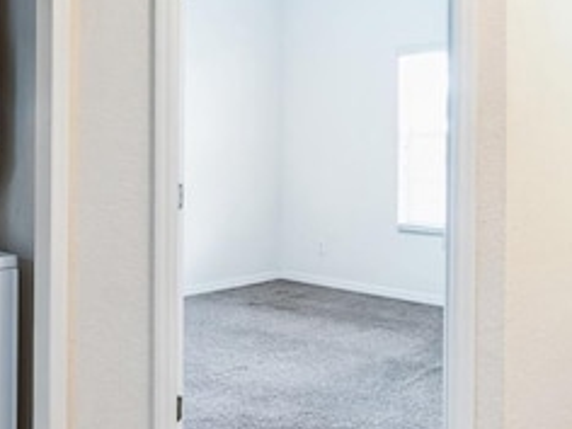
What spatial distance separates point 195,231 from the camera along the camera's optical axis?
6484mm

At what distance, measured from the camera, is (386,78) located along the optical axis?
654 centimetres

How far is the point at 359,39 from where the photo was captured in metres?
6.65

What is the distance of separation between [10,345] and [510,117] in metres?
1.81

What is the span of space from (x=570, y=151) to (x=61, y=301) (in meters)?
1.95

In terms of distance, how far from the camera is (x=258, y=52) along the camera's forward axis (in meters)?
6.92

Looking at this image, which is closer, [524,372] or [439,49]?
[524,372]

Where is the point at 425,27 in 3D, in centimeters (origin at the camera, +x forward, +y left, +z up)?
(629, -109, 149)

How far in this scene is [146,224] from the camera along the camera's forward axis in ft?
8.24

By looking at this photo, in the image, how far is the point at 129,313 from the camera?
253 centimetres

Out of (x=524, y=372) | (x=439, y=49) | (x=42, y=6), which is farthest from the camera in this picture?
(x=439, y=49)

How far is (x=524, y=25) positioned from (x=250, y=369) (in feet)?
8.22

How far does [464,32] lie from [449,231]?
0.65 m

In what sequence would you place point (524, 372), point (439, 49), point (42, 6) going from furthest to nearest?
point (439, 49) > point (524, 372) > point (42, 6)

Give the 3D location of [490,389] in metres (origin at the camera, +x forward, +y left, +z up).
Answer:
(2.68, -0.64, -0.55)

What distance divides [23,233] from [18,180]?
184mm

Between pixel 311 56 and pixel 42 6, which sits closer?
pixel 42 6

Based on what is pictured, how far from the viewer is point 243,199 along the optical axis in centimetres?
689

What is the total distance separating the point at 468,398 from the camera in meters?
2.67

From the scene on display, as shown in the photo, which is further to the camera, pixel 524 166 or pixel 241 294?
pixel 241 294

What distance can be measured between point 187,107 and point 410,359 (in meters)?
2.74

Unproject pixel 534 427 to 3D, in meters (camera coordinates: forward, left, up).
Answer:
(2.92, -0.84, -0.72)

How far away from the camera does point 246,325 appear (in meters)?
5.47
